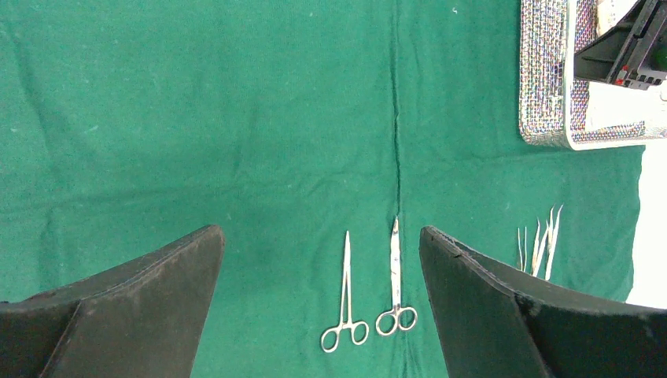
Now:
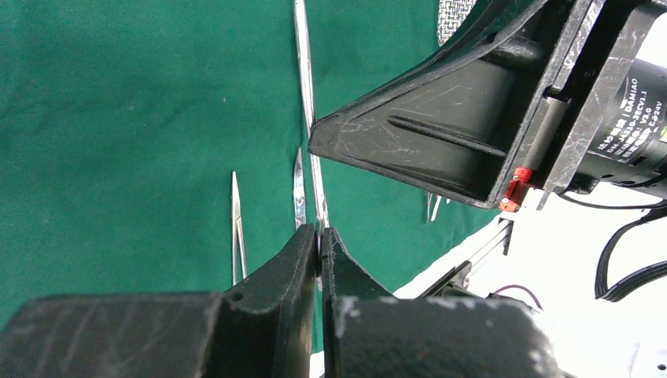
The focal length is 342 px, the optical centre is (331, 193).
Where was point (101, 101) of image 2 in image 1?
[275, 181]
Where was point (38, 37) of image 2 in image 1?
[252, 148]
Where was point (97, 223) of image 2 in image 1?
[262, 256]
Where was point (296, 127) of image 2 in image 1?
[395, 199]
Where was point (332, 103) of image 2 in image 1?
[423, 183]
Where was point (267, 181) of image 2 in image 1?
[371, 240]
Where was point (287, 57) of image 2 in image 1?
[389, 152]
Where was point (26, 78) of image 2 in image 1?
[243, 169]
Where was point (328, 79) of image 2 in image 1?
[420, 165]
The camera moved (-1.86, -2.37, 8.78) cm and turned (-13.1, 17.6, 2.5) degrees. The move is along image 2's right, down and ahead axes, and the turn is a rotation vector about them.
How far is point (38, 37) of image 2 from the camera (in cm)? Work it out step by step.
In image 1: (252, 148)
Lens distortion: small
Corrected for the turn = (252, 148) rotated by (13.1, -17.6, -2.5) degrees = (114, 58)
Disparity in x = 114 - 38 = 76 px
Pixels from centre = 114 - 331 = -217 px
Depth = (focal length × move right - pixels from centre × move ahead) / disparity = (342 × (-1.86) - (-217) × 8.78) / 76 = (-636.12 - (-1905.26)) / 76 = 1269.14 / 76 = 16.7 cm
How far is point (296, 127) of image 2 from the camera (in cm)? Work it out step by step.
In image 1: (395, 199)
Lens distortion: small
Corrected for the turn = (395, 199) rotated by (13.1, -17.6, -2.5) degrees = (287, 119)
Disparity in x = 287 - 296 = -9 px, too small to triangulate
Depth ≈ 27.8 cm
